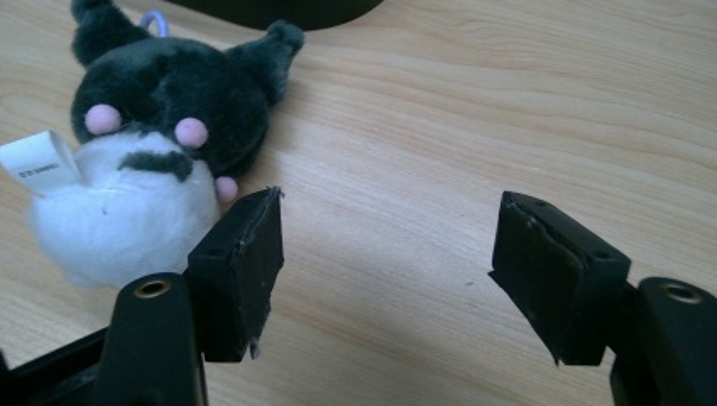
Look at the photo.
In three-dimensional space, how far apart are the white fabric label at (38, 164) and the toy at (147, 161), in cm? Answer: 2.6 centimetres.
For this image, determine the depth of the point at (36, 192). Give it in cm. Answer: 10.4 centimetres.
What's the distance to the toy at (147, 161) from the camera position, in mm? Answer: 113 millimetres.
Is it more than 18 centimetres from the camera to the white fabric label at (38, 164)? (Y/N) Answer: N.
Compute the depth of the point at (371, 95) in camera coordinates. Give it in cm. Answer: 19.5 centimetres.
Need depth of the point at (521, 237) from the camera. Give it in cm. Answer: 8.6 centimetres.
